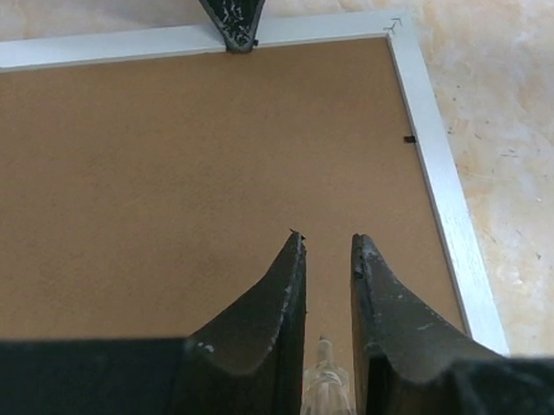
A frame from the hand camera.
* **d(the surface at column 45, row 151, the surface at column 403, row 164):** 0.207 meters.
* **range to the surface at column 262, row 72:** 0.333 meters.
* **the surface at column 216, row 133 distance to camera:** 0.315 meters.
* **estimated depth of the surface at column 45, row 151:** 0.314 meters.
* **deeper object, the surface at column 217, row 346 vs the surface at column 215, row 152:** The surface at column 215, row 152.
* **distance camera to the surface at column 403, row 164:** 0.318 meters.
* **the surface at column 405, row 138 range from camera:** 0.324 meters.
